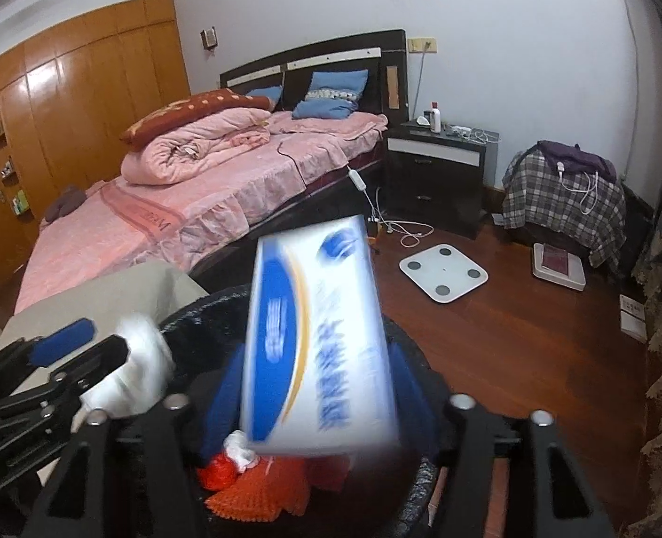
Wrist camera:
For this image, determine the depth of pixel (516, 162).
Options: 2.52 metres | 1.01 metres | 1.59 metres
1.01 metres
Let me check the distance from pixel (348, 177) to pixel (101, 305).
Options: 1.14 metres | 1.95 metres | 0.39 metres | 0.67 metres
1.14 metres
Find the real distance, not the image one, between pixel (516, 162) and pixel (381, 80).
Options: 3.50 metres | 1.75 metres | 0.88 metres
0.88 metres
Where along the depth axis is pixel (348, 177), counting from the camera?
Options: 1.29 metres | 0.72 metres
1.29 metres
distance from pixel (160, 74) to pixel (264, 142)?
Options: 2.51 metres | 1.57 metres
2.51 metres
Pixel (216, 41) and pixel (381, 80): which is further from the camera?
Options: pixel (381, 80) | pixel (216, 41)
pixel (216, 41)
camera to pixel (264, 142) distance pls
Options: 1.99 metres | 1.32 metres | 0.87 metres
1.32 metres
